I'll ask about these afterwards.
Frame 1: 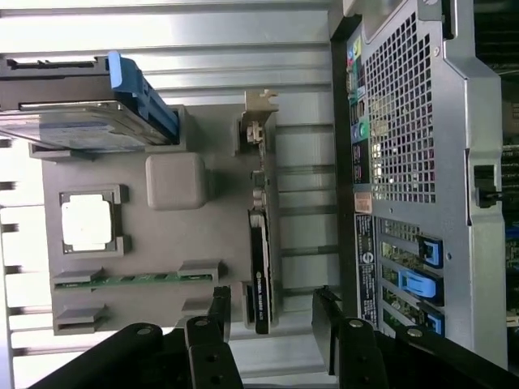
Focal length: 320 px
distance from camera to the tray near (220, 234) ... 0.308 metres
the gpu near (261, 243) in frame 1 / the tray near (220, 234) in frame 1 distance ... 0.088 metres
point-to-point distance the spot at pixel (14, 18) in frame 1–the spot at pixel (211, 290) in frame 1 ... 0.315 metres
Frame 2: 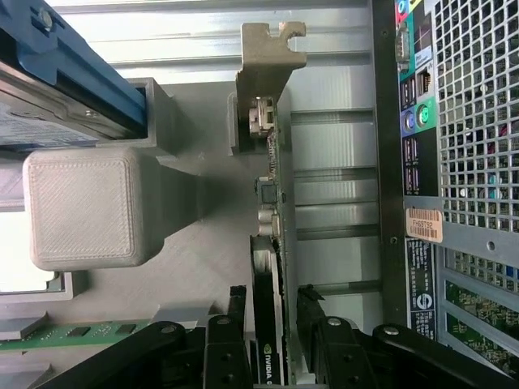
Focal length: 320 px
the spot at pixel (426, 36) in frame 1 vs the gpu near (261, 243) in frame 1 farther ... The gpu near (261, 243) in frame 1
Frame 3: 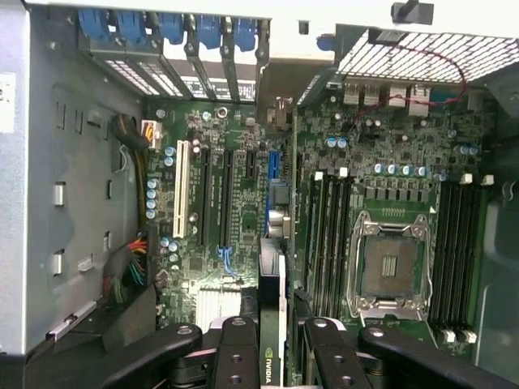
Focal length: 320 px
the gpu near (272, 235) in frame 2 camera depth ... 0.143 metres
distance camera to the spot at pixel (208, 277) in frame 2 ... 0.218 metres
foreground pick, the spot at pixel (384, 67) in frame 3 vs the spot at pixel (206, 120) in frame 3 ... The spot at pixel (384, 67) in frame 3
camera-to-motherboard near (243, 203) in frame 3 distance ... 0.296 metres
